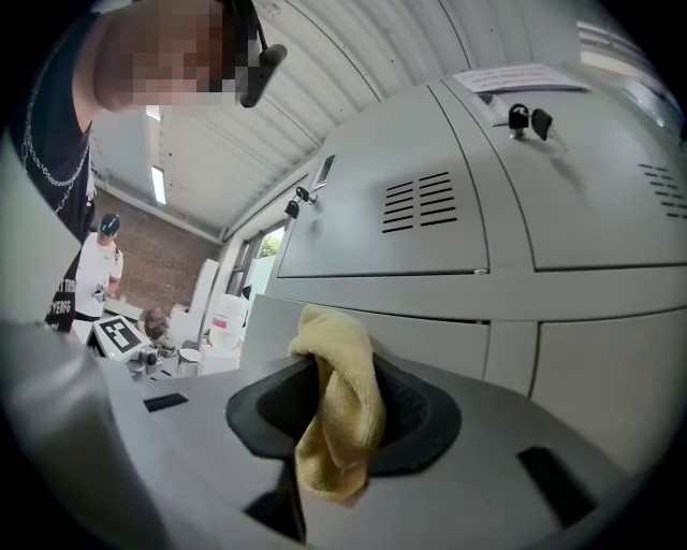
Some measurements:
Q1. What's the 3D distance the point at (432, 257) to the point at (289, 171) in inches? Just the number.
A1. 85.6

Q2. distance camera the point at (400, 334)
Answer in inches. Just the number.
A2. 4.1

Q3. Could you estimate how far the point at (201, 304) is from the camera in inches? Just the number.
A3. 104.9

Q4. Camera-to-point at (215, 230) range in inches? Just the number.
A4. 141.2

Q5. If I'm looking through this camera, how far away is the point at (289, 171) in inches? Just the number.
A5. 68.7

Q6. What's the z-distance of the point at (476, 164) from the camera in inches? Just the number.
A6. 4.3

Q7. From the point at (201, 304), how far is the point at (400, 334) in inches? Just the number.
A7. 157.4

Q8. Depth estimate for the point at (432, 257), please. Answer in inches. Just the number.
A8. 4.5

